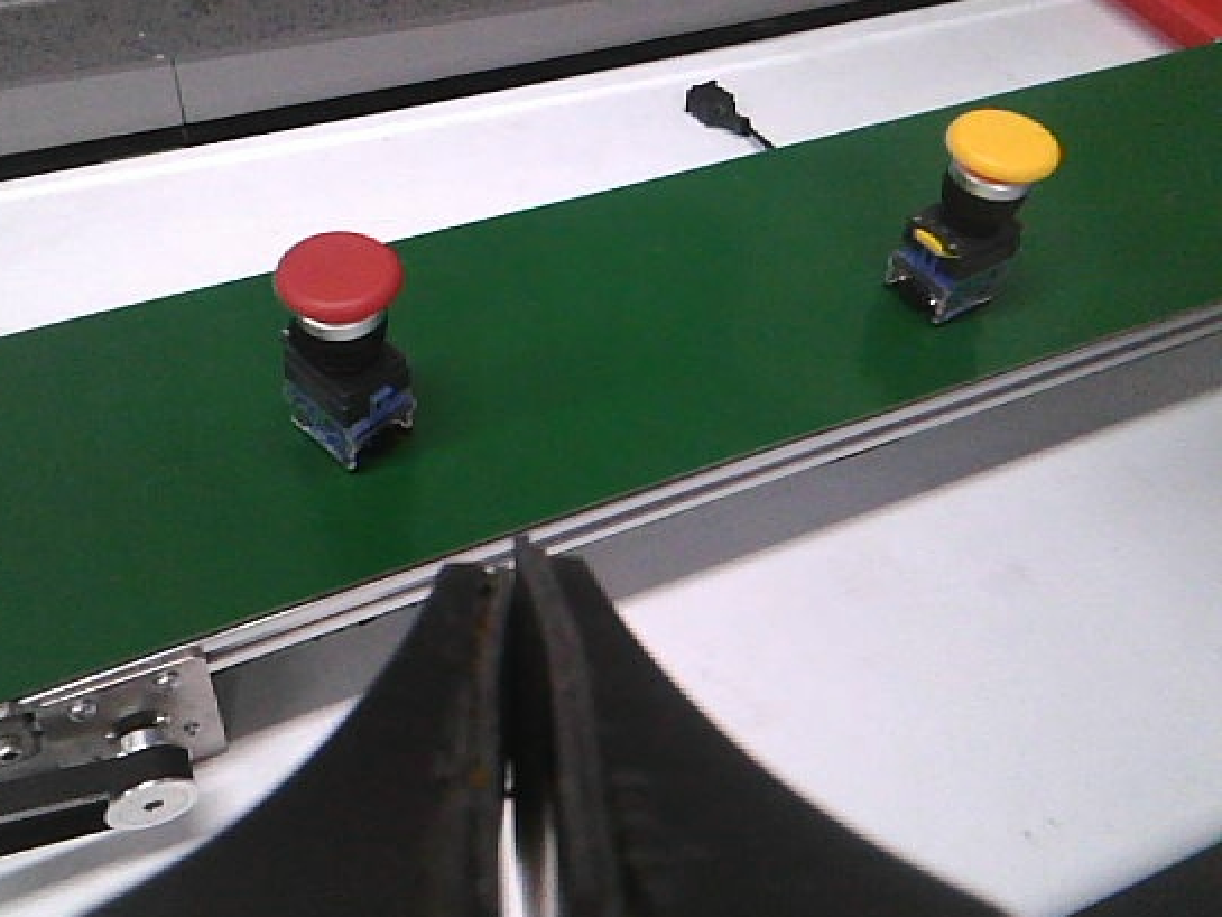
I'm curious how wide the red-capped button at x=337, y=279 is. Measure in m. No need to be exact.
0.04 metres.
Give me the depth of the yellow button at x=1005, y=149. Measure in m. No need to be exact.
0.38 metres.
